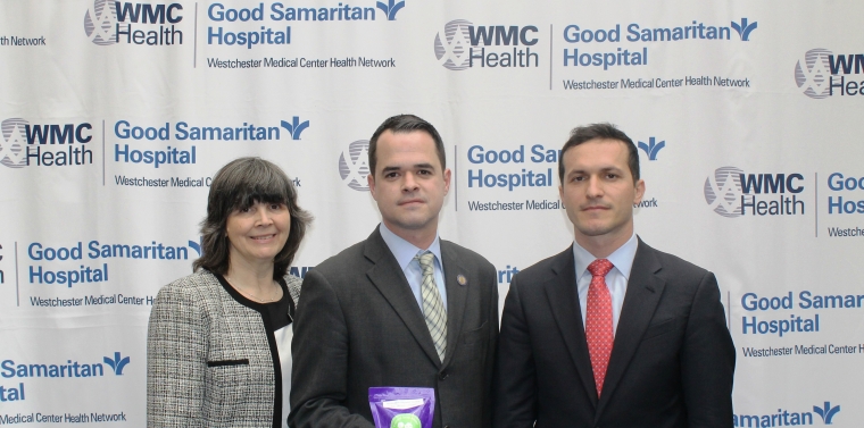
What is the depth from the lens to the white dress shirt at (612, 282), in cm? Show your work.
Edges: (635, 234), (585, 330)
Actual size parallel to the image plane ~ 38.2 cm
Size in pixels = sqrt((635 - 585)**2 + (330 - 234)**2) = 108 px
Focal length ~ 660 px
Depth = focal length * actual size / size in pixels = 660 * 38.2 / 108 = 233.4 cm
